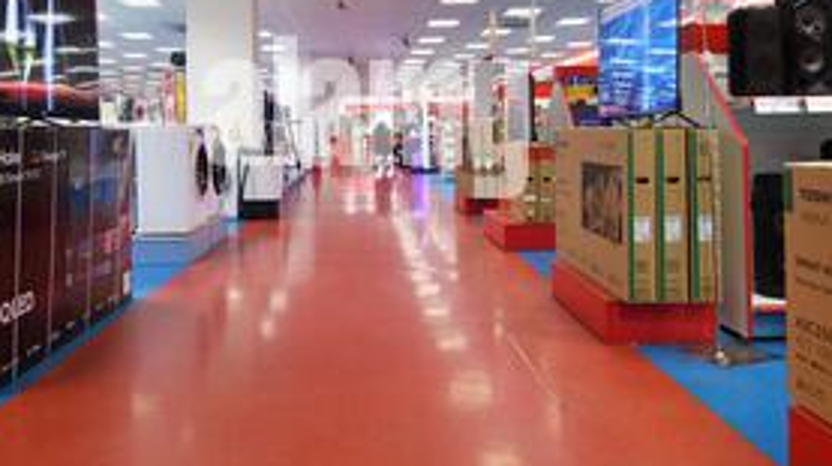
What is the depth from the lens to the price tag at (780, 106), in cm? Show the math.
Edges: (752, 106), (801, 105)
True size parallel to the image plane ≈ 26.7 cm
Size in the image = sqrt((801 - 752)^2 + (106 - 105)^2) = 49 px
Focal length ≈ 770 px
Depth = focal length * true size / size in the image = 770 * 26.7 / 49 = 419.6 cm
